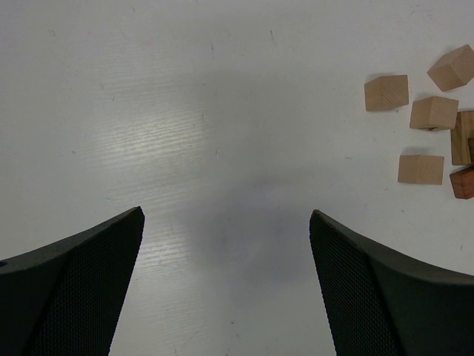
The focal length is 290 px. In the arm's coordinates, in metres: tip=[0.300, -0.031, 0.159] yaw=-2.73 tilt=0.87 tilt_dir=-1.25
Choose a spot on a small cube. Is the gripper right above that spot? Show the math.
Small cube: at (417, 168)
Spot straight below the gripper: (215, 194)
Gap right in the image ≈ 0.210 m
Gap up in the image ≈ 0.031 m
Image right, in the arm's axes = (cos(yaw), sin(yaw)) = (cos(-2.73), sin(-2.73)) = (-0.916, -0.400)
Image up, in the arm's axes = (-sin(yaw), cos(yaw)) = (0.400, -0.916)
Move = gap right × image right + gap up × image up = 0.210 × (-0.916, -0.400) + 0.031 × (0.400, -0.916) = (-0.180, -0.112) m
Target = tip + move = (0.300, -0.031) + (-0.180, -0.112) = (0.120, -0.143) m
Length of the move = √((-0.180)² + (-0.112)²) = 0.212 m
Lined up (within 0.02 m)? 0.212 ≥ 0.02, so no
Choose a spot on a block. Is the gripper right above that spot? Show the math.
Block: at (453, 70)
Spot straight below the gripper: (215, 194)
Gap right in the image ≈ 0.245 m
Gap up in the image ≈ 0.133 m
Image right, in the arm's axes = (cos(yaw), sin(yaw)) = (cos(-2.73), sin(-2.73)) = (-0.916, -0.400)
Image up, in the arm's axes = (-sin(yaw), cos(yaw)) = (0.400, -0.916)
Move = gap right × image right + gap up × image up = 0.245 × (-0.916, -0.400) + 0.133 × (0.400, -0.916) = (-0.171, -0.220) m
Target = tip + move = (0.300, -0.031) + (-0.171, -0.220) = (0.129, -0.251) m
Length of the move = √((-0.171)² + (-0.220)²) = 0.279 m
Lined up (within 0.02 m)? 0.279 ≥ 0.02, so no
